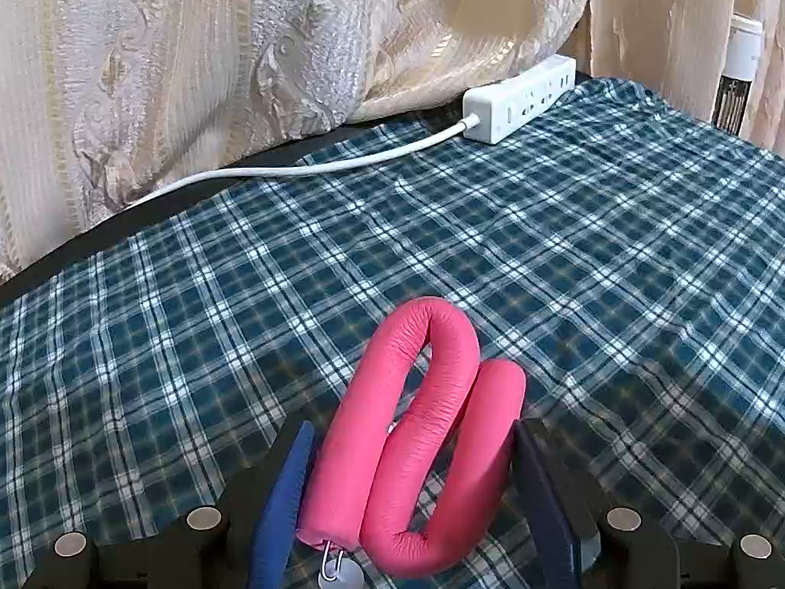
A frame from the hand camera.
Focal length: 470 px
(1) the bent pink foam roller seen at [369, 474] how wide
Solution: 45 millimetres
